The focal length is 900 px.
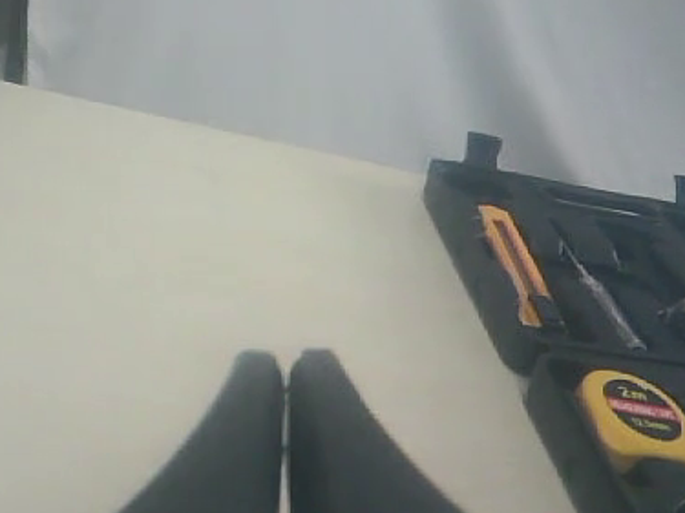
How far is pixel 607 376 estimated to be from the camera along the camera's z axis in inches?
15.73

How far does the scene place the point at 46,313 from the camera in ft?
1.273

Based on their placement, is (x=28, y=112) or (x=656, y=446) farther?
(x=28, y=112)

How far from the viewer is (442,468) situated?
1.219 ft

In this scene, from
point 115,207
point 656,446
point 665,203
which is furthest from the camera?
point 665,203

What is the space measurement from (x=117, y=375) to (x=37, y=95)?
26.9 centimetres

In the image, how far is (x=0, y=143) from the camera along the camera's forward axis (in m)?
0.500

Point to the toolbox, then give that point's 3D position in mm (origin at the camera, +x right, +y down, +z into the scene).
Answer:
(488,261), at (79, 3, 495)

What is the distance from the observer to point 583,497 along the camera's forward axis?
366 mm

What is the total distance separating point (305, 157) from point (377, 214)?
75mm

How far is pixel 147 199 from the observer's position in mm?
488

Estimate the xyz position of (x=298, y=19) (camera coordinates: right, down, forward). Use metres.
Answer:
(-0.033, -0.178, 0.664)

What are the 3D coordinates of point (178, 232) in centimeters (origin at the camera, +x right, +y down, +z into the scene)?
(-8.6, -1.2, 46.9)

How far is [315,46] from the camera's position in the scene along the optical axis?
0.675 metres

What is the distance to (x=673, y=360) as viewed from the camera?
43.2 centimetres

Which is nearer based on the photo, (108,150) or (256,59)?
(108,150)

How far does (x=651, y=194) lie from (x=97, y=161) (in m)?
0.437

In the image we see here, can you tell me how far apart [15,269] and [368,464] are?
0.354 meters
